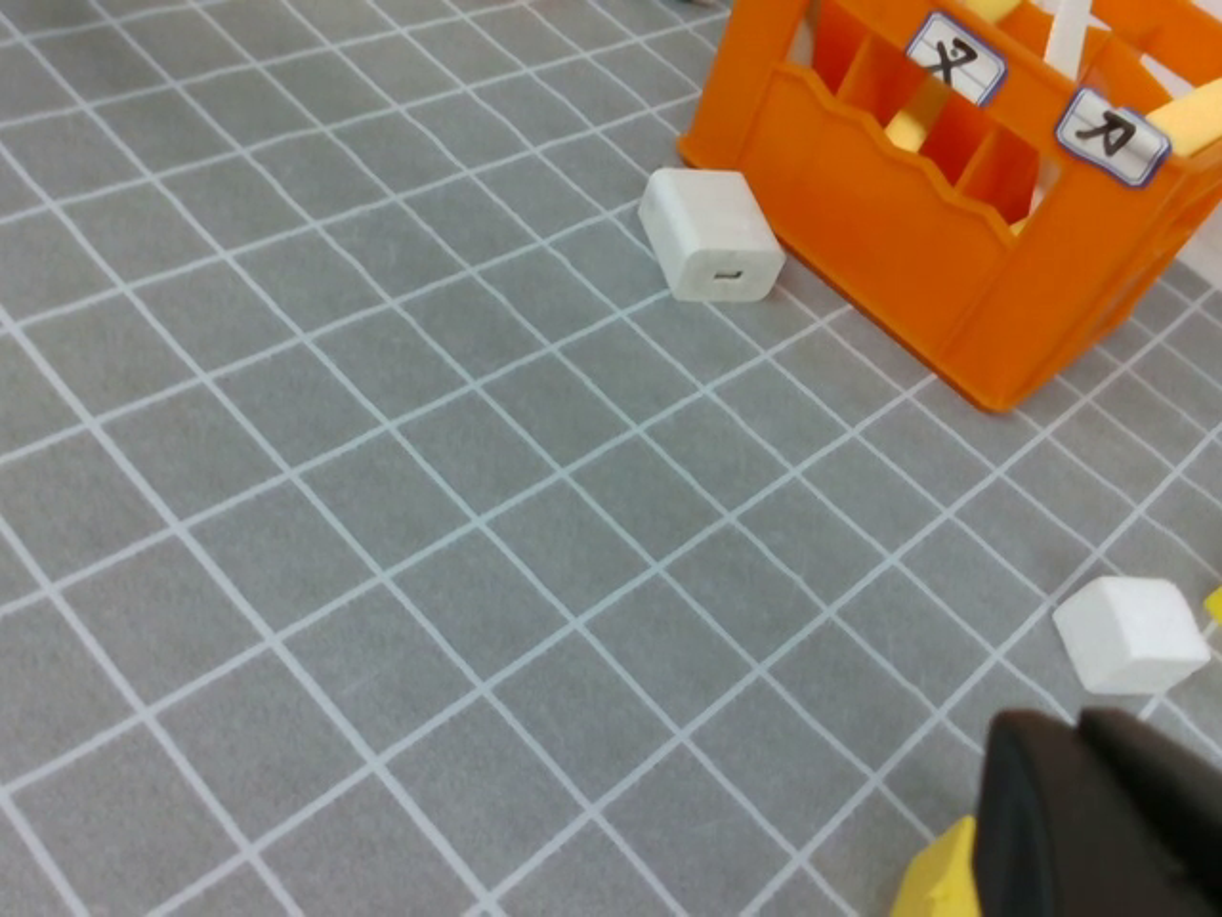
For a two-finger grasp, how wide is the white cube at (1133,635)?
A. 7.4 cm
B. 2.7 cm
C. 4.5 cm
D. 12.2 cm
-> C
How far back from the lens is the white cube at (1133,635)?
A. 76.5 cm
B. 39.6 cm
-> B
